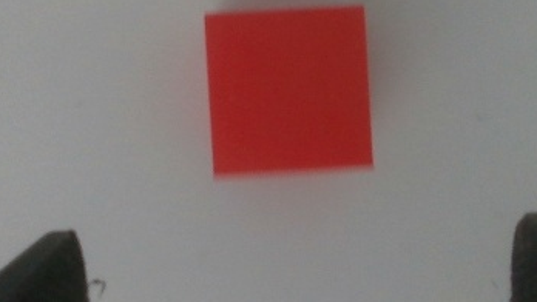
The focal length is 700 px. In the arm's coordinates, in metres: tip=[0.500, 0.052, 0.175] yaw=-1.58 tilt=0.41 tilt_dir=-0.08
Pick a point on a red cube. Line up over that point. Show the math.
Red cube: at (292, 90)
Spot straight below the gripper: (289, 188)
Error right in the picture ≈ 0.001 m
Error up in the picture ≈ 0.034 m
Picture right, in the arm's axes = (cos(yaw), sin(yaw)) = (cos(-1.58), sin(-1.58)) = (-0.009, -1.000)
Picture up, in the arm's axes = (-sin(yaw), cos(yaw)) = (1.000, -0.009)
Move = error right · picture right + error up · picture up = 0.001 · (-0.009, -1.000) + 0.034 · (1.000, -0.009) = (0.034, -0.001) m
New position = tip + move = (0.500, 0.052) + (0.034, -0.001) = (0.534, 0.051) m
Length of the move = √(0.034² + (-0.001)²) = 0.034 m
Lined up before the move (within 0.02 m)? 0.034 ≥ 0.02, so no
